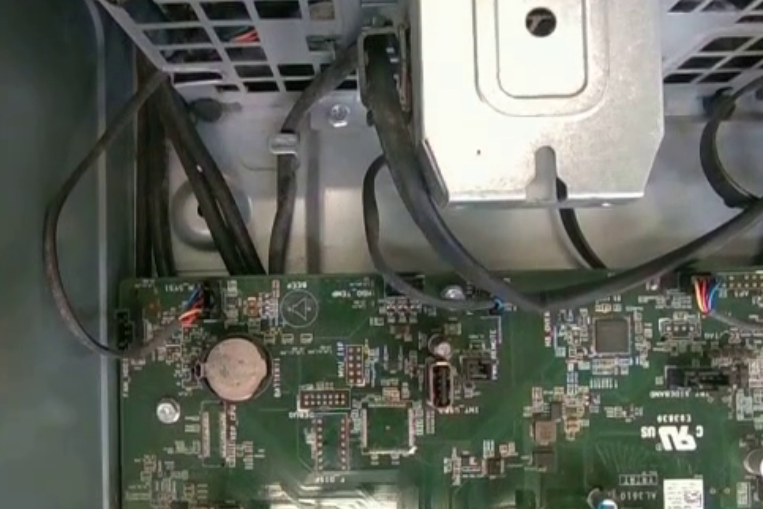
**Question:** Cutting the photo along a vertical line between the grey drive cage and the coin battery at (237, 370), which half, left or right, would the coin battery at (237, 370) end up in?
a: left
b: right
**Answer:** a

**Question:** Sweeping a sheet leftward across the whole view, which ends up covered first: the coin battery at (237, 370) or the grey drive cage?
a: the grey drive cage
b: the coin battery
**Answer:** a

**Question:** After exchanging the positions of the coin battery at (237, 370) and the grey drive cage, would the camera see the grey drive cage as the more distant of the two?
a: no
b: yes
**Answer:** b

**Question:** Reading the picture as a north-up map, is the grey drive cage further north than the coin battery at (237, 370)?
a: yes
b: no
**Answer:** a

